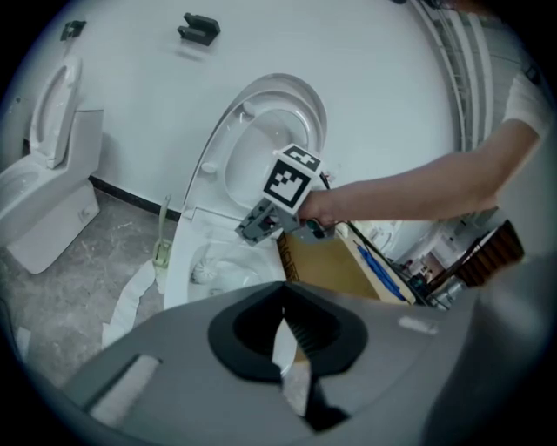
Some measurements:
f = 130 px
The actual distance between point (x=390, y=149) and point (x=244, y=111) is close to 110.5 cm.
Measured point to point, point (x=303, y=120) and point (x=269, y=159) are 17.1 cm apart.
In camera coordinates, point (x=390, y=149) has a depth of 76.8 cm.
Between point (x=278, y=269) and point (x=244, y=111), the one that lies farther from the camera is point (x=278, y=269).
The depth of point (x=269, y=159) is 43.8 cm.
